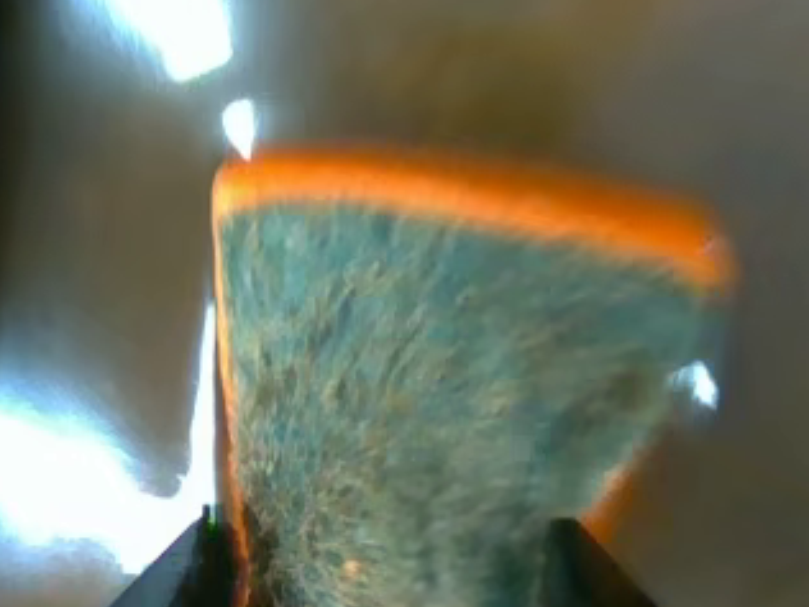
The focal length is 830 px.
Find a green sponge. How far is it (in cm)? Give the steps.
Location: (469, 308)
Edges: (229, 437), (651, 437)
Apparent size = 651 − 229 = 422 px
Real size ≈ 4.7 cm
Depth = focal length × real size ÷ apparent size = 830 × 4.7 ÷ 422 = 9.2 cm
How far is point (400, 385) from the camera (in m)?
0.088
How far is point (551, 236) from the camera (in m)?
0.086
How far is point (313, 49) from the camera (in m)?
0.103
